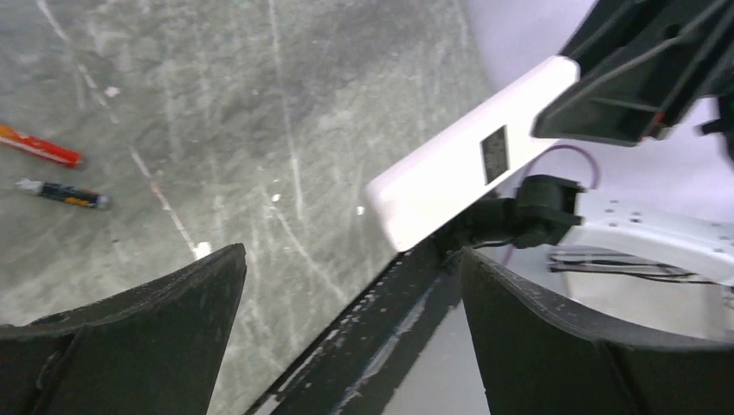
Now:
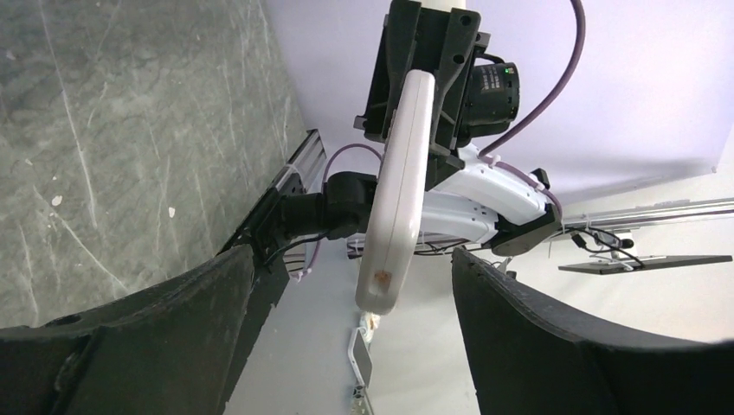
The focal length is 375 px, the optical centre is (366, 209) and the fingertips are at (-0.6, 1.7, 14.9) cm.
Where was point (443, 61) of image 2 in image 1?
[641, 37]
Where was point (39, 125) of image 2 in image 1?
[268, 141]
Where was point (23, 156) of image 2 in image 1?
[258, 164]
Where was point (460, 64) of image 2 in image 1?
[671, 39]
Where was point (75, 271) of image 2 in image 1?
[284, 252]
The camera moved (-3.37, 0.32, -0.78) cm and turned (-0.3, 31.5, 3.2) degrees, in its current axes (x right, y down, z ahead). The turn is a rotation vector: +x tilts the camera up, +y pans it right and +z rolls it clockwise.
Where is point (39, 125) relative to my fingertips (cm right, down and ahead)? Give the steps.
Match in image 1: (268, 141)
Lens distortion: too large to triangulate
Estimated depth ~ 24.7 cm
Right of the camera ~ -21.8 cm
Down from the camera ~ -5.6 cm
Offset = (right, down, depth) - fingertips = (-21.8, -5.6, 24.7) - (-0.6, 1.7, 14.9) = (-21.2, -7.3, 9.8) cm
Between the fingers? no
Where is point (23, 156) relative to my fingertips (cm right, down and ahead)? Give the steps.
Match in image 1: (258, 164)
Lens distortion: too large to triangulate
Estimated depth ~ 23.5 cm
Right of the camera ~ -21.8 cm
Down from the camera ~ -3.4 cm
Offset = (right, down, depth) - fingertips = (-21.8, -3.4, 23.5) - (-0.6, 1.7, 14.9) = (-21.2, -5.1, 8.6) cm
Between the fingers? no
